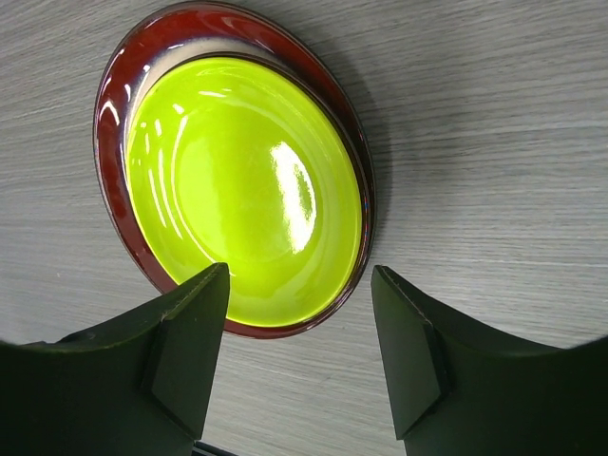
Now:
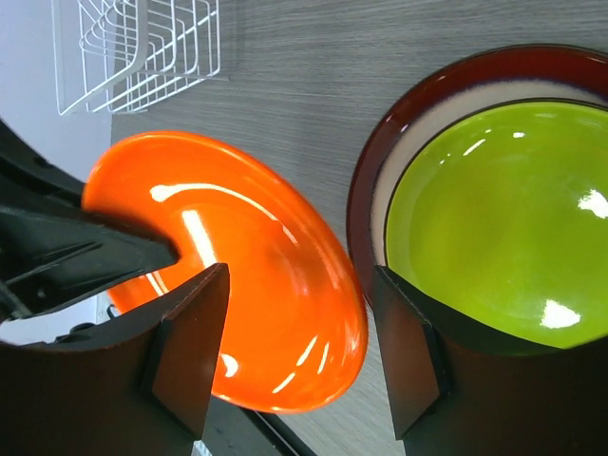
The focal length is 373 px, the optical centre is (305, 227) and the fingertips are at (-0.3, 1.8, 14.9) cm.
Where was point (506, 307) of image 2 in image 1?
[260, 256]
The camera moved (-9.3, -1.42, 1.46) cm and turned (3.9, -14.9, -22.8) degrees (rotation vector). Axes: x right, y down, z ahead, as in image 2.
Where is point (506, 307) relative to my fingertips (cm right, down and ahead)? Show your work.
Match in image 1: (260, 256)
Lens distortion: small
Corrected for the turn = (260, 256) rotated by (-3.9, 14.9, 22.8) degrees = (342, 280)
Parallax in x = 342 - 506 = -164 px
Pixels from centre = 342 - 305 = 37 px
Depth = (focal length × move right - pixels from centre × move ahead) / parallax = (373 × (-9.3) - 37 × 1.46) / (-164) = (-3468.9 - 54.02) / (-164) = -3522.92 / (-164) = 21.5 cm
Right of the camera = (x - centre x) × depth / focal length = (506 - 305) × 21.5 / 373 = 11.6 cm
Down from the camera = (y - centre y) × depth / focal length = (307 - 227) × 21.5 / 373 = 4.6 cm
From the fingertips = (right, down, depth) - fingertips = (11.6, 4.6, 21.5) - (-0.3, 1.8, 14.9) = (11.9, 2.8, 6.6) cm
Between the fingers? no
